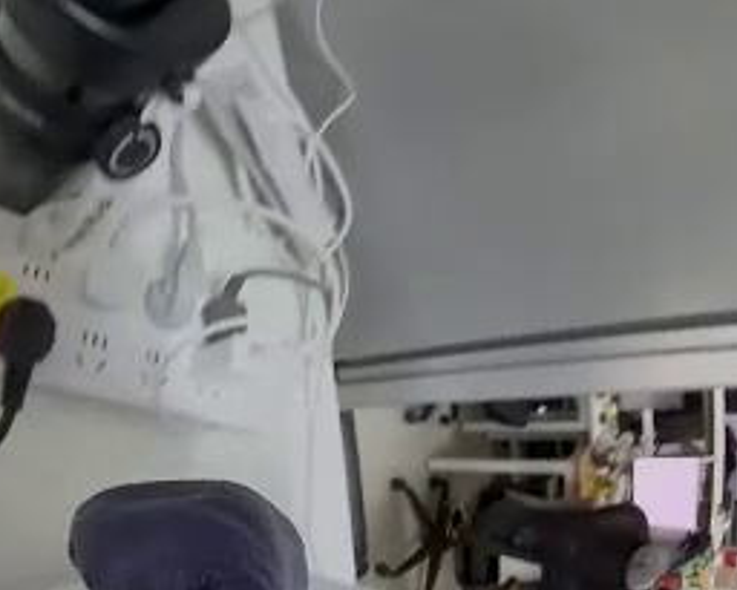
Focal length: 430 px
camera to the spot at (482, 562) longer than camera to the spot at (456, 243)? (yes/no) Yes
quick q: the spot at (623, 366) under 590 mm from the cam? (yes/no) Yes
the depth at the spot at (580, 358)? 404 mm
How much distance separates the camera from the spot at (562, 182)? 412 mm
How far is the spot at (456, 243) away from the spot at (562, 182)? 118 mm
